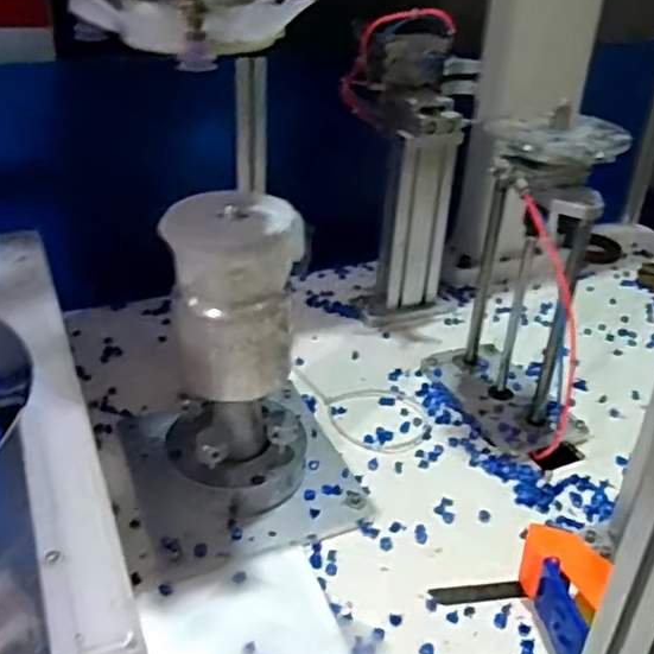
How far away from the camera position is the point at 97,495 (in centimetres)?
47.3

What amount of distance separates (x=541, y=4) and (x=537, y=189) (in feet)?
1.320

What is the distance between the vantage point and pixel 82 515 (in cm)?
45.6

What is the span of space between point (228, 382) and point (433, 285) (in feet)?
1.500

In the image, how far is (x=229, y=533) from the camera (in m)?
0.676

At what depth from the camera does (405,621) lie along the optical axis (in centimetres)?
61.6

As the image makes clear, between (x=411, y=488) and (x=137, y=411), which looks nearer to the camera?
(x=411, y=488)

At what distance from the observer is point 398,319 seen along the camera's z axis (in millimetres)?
1011

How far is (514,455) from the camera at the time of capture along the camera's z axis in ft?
2.574

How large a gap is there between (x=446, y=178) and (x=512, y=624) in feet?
1.795

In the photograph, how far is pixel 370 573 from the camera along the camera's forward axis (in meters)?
0.652

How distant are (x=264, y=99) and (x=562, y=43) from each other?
0.415 metres

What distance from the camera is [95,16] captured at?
1.591 ft

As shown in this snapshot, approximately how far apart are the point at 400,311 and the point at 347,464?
0.321 metres

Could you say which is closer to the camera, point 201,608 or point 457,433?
point 201,608

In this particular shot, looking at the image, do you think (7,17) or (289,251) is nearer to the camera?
(289,251)

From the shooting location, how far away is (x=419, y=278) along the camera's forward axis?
1006 millimetres

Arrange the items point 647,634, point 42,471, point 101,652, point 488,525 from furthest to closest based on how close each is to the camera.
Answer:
point 488,525 > point 42,471 > point 647,634 > point 101,652

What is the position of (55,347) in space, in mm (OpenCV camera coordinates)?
(-225, 17, 600)

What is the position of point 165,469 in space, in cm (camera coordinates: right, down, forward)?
(-15.8, 13.9, 71.0)

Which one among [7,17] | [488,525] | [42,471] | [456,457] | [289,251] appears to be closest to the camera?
[42,471]

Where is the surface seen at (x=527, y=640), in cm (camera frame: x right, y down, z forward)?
(16.7, 26.0, 60.6)

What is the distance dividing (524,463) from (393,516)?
16.7cm
